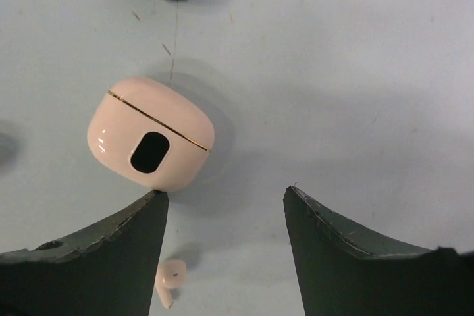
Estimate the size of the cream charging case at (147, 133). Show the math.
Physical span ~ 5.1 cm
Edges: (99, 106), (203, 164)
Span in pixels = sqrt((203 - 99)**2 + (164 - 106)**2) = 119 px
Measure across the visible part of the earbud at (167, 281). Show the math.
Physical span ~ 2.5 cm
Edges: (159, 297), (179, 259)
Span in pixels = sqrt((179 - 159)**2 + (297 - 259)**2) = 43 px
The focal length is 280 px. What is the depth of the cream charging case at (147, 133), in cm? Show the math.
Distance = focal length * physical span / span in pixels = 280 * 5.1 / 119 = 12.0 cm
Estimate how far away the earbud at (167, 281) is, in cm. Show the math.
Distance = focal length * physical span / span in pixels = 280 * 2.5 / 43 = 16.3 cm
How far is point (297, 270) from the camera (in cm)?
12.2
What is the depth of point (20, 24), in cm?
11.5
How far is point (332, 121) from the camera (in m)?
0.18
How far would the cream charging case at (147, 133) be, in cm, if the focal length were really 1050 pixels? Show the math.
Distance = focal length * physical span / span in pixels = 1050 * 5.1 / 119 = 45.0 cm
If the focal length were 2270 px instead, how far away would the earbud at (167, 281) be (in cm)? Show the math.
Distance = focal length * physical span / span in pixels = 2270 * 2.5 / 43 = 132.0 cm
